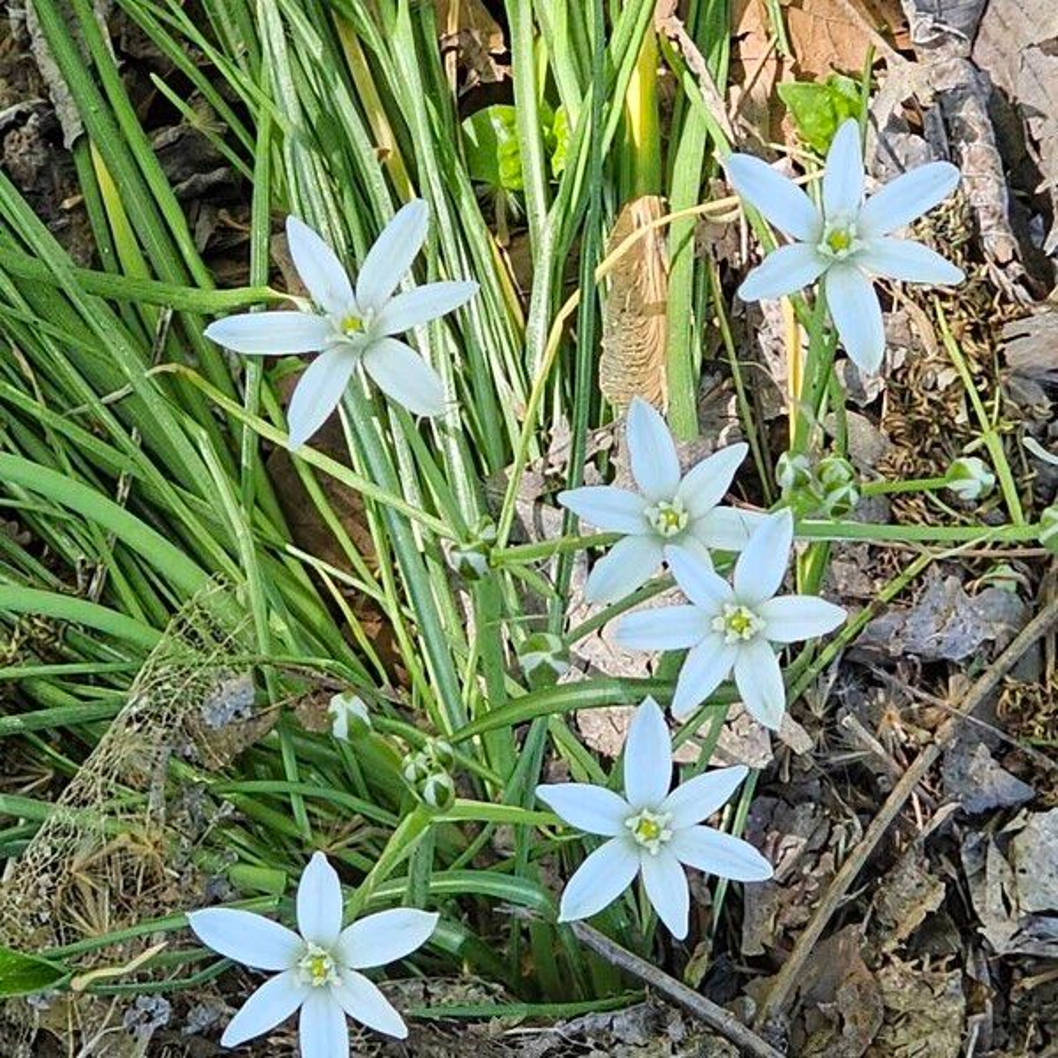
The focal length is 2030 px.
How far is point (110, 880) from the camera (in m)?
0.329
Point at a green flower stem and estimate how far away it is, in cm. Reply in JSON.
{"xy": [917, 533], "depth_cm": 28.1}
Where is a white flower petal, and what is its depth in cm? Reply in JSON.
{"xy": [272, 332], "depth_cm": 29.4}
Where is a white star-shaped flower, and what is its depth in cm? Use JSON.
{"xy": [351, 323], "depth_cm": 29.1}
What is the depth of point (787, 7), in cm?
39.4
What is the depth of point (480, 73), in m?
0.395
